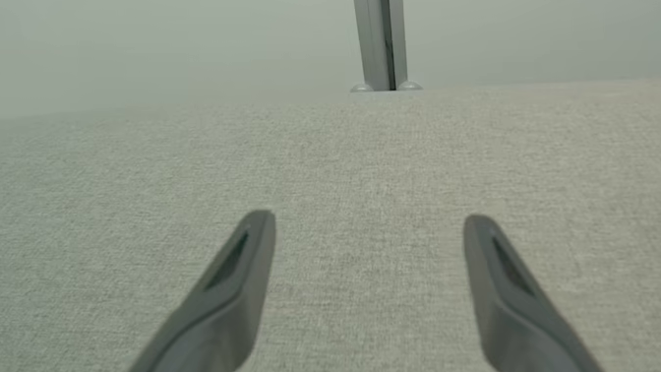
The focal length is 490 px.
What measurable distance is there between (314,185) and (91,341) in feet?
0.444

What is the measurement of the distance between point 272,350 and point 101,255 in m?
0.123

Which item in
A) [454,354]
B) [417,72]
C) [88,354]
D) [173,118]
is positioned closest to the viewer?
[454,354]

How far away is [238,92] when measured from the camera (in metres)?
0.758

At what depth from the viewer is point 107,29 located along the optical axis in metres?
0.745

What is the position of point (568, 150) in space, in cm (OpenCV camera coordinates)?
(14.2, -2.2, 27.9)

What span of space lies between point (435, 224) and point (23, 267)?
0.218 metres

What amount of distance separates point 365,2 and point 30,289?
1.755 feet

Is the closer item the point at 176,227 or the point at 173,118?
the point at 176,227

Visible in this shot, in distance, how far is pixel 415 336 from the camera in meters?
0.187

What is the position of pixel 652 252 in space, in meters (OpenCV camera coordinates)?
(0.144, 0.029, 0.202)

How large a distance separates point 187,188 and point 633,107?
0.304m

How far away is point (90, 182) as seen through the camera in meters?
0.334

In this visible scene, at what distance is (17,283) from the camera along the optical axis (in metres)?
0.255

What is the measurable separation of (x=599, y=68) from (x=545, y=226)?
0.497 meters

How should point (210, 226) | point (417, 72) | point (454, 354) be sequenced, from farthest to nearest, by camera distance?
point (417, 72) > point (210, 226) > point (454, 354)

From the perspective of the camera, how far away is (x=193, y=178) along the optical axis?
1.034ft

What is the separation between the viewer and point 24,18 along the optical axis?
76.7 cm

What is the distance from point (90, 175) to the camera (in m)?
0.344

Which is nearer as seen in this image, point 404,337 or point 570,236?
point 404,337

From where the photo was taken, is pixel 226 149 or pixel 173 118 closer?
pixel 226 149

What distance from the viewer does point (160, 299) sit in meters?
0.227

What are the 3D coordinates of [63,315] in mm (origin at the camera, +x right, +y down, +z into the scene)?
(-122, 60, 230)
